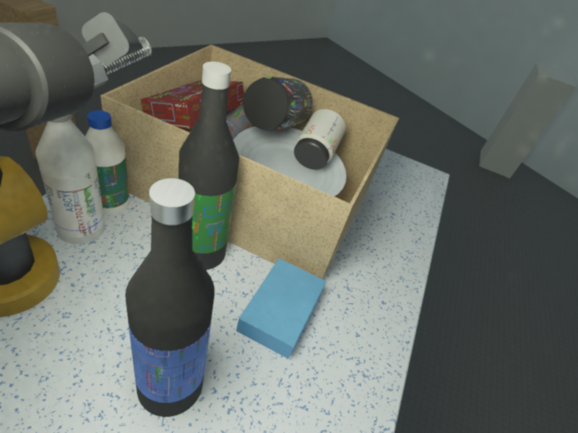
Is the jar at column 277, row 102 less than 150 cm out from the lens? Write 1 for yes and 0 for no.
1
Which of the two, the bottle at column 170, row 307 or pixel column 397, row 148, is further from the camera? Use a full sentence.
Between the bottle at column 170, row 307 and pixel column 397, row 148, the greater distance from the camera belongs to pixel column 397, row 148.
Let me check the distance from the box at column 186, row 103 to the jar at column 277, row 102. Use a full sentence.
Taking depth into account, the box at column 186, row 103 and the jar at column 277, row 102 are 14.2 cm apart.
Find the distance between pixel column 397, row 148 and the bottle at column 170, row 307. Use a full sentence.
The bottle at column 170, row 307 lies at a distance from pixel column 397, row 148 of about 267.3 cm.
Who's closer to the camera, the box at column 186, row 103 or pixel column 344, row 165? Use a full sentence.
Between pixel column 344, row 165 and the box at column 186, row 103, the nearer to the camera turns out to be the box at column 186, row 103.
